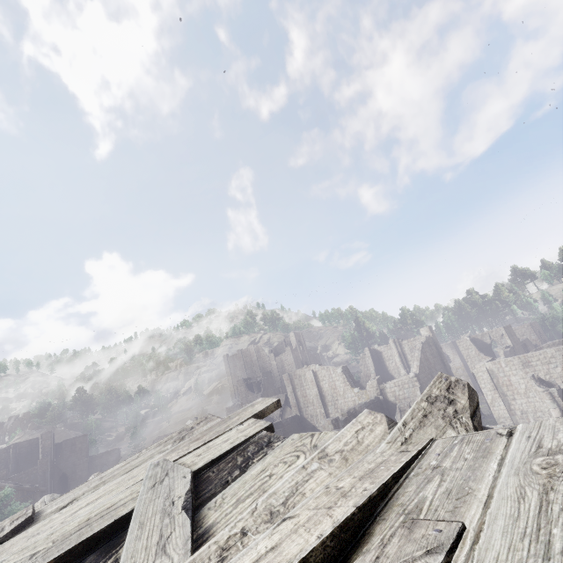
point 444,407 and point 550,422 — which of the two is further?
point 444,407

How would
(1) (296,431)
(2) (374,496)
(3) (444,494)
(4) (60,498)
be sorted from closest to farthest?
(3) (444,494)
(2) (374,496)
(4) (60,498)
(1) (296,431)

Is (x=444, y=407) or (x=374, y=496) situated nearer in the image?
(x=374, y=496)

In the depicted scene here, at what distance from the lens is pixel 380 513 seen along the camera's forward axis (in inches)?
65.6

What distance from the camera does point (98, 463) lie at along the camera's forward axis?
59.0m

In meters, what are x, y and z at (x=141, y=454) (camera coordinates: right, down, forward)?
(-2.19, 2.70, 4.39)

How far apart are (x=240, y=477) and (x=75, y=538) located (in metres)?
1.59

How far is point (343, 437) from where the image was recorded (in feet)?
10.4

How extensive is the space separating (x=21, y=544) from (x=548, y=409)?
30.9m

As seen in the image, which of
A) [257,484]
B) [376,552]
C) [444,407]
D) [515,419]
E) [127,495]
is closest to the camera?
[376,552]

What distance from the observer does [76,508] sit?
10.9 ft

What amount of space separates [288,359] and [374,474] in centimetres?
6900

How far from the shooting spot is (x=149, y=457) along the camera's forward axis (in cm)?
419

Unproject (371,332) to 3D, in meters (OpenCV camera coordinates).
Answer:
(24.94, 14.24, 77.88)

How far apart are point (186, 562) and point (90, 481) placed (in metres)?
2.97

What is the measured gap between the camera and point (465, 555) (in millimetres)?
1114

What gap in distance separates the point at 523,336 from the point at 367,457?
63443 millimetres

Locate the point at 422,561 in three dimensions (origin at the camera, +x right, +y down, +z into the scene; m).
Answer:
(0.57, 1.13, 1.13)

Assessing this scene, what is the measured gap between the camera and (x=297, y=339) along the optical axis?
76.1 metres

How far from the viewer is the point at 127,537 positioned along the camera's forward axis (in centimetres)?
248

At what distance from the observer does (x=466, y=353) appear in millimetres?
41438

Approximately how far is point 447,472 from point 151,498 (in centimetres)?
286

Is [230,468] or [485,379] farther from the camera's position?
[485,379]
